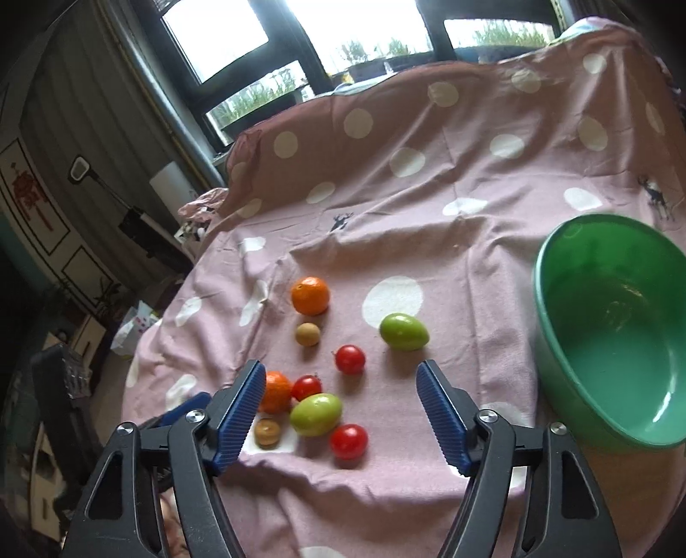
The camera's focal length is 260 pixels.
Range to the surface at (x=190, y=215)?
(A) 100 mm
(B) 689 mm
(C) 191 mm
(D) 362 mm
(B)
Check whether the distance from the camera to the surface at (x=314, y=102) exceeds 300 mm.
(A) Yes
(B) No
(A)
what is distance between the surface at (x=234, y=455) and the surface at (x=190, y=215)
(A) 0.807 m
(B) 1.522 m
(A)
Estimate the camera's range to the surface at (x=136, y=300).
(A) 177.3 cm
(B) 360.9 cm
(A)
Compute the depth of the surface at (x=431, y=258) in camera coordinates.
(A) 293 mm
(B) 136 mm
(A)
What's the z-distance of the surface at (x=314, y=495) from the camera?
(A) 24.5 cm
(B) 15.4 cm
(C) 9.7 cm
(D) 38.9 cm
(B)
